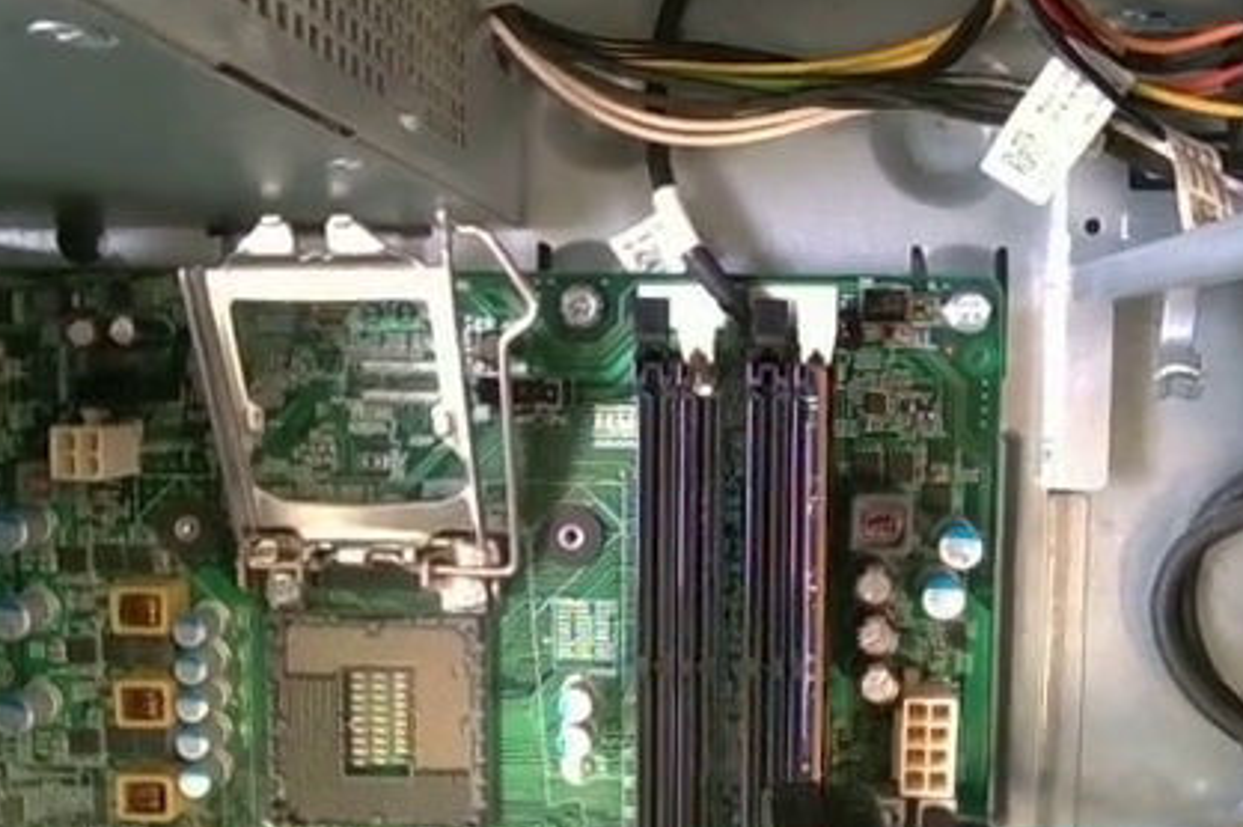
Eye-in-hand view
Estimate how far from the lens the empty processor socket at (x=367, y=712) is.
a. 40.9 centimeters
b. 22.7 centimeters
b

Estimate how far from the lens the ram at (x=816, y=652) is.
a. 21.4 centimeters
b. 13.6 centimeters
a

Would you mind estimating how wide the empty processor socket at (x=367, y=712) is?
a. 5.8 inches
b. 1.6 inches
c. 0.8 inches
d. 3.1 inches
b

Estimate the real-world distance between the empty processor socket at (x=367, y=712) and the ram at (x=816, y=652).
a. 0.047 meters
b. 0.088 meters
b

